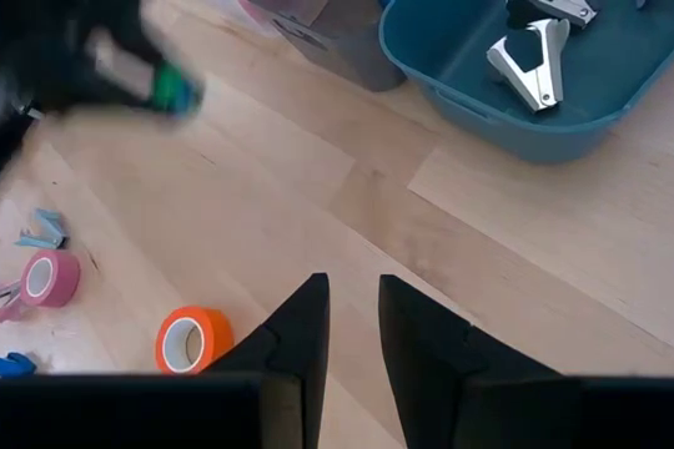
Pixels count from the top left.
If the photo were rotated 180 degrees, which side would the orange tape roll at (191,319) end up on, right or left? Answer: Right.
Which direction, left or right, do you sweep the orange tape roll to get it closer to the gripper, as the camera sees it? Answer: Right.
